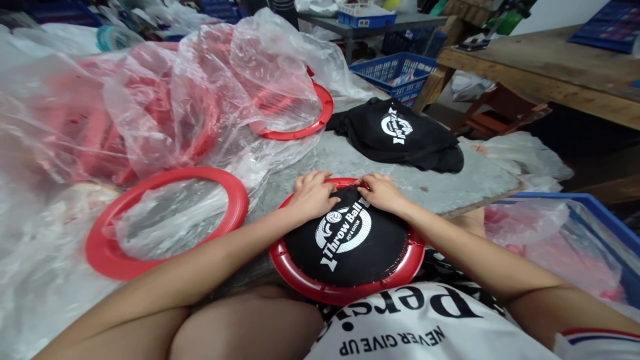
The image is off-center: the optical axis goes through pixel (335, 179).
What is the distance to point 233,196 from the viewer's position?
0.355 m

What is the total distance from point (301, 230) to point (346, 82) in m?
0.673

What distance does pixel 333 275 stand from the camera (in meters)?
0.258

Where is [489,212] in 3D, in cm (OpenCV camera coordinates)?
(63.2, 17.9, 64.5)

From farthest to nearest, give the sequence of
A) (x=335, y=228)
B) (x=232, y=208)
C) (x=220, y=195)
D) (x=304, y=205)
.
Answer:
(x=220, y=195) → (x=232, y=208) → (x=335, y=228) → (x=304, y=205)

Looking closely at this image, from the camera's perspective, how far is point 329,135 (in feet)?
1.682

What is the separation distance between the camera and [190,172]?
391mm

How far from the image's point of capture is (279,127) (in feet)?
1.686

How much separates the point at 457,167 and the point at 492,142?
2.533ft

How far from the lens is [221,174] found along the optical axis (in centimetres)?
39.1

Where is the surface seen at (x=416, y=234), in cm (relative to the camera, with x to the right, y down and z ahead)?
(15.4, 13.5, 29.6)

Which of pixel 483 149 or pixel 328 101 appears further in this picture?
pixel 483 149

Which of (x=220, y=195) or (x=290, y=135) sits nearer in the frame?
(x=220, y=195)

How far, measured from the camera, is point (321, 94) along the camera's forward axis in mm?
524

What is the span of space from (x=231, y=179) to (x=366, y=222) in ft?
1.118

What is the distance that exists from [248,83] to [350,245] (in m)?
0.724

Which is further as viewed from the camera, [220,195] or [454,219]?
[454,219]

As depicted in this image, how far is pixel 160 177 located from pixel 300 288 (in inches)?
18.23

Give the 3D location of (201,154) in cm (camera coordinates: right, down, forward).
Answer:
(-32.8, -8.3, 38.8)

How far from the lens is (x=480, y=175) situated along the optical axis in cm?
40.6

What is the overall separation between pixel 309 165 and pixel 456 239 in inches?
14.46

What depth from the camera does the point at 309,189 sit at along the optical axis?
0.303 m

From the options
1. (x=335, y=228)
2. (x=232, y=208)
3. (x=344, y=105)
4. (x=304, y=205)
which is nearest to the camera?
(x=304, y=205)
